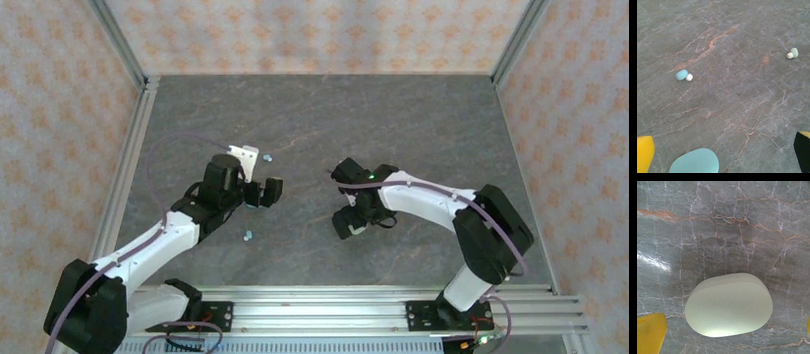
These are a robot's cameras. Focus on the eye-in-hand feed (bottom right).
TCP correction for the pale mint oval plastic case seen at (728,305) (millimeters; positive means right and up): [-6, +10]
